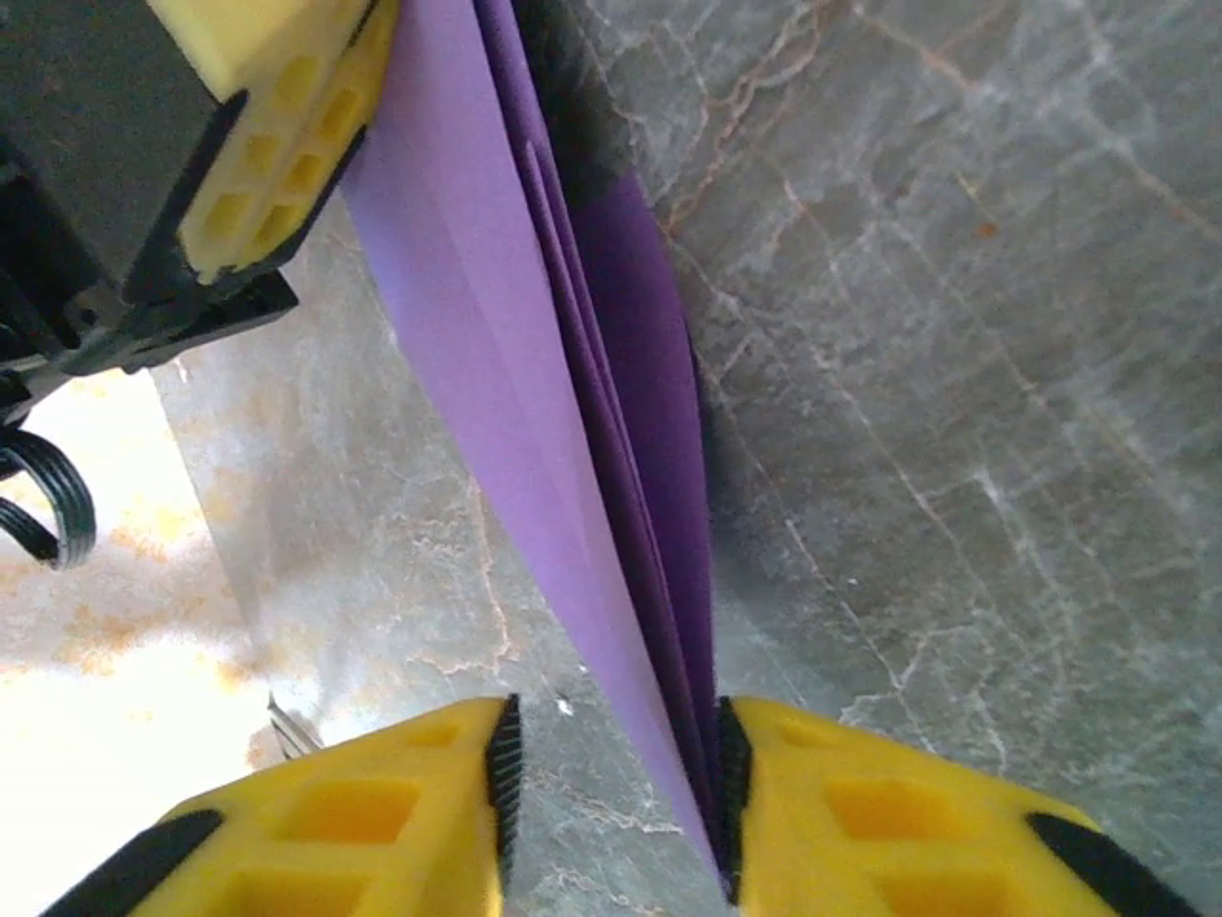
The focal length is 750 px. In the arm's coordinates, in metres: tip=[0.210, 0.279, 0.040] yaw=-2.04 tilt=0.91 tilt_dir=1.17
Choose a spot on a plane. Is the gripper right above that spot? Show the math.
Plane: at (506, 383)
Spot straight below the gripper: (674, 699)
Error right in the picture ≈ -0.049 m
Error up in the picture ≈ 0.027 m
Picture right, in the arm's axes = (cos(yaw), sin(yaw)) = (cos(-2.04), sin(-2.04)) = (-0.452, -0.892)
Picture up, in the arm's axes = (-sin(yaw), cos(yaw)) = (0.892, -0.452)
Move = error right × picture right + error up × picture up = -0.049 × (-0.452, -0.892) + 0.027 × (0.892, -0.452) = (0.046, 0.032) m
Goal = tip + move = (0.210, 0.279) + (0.046, 0.032) = (0.256, 0.311) m
Distance to move = √(0.046² + 0.032²) = 0.056 m
Lined up (within 0.02 m)? 0.056 ≥ 0.02, so no
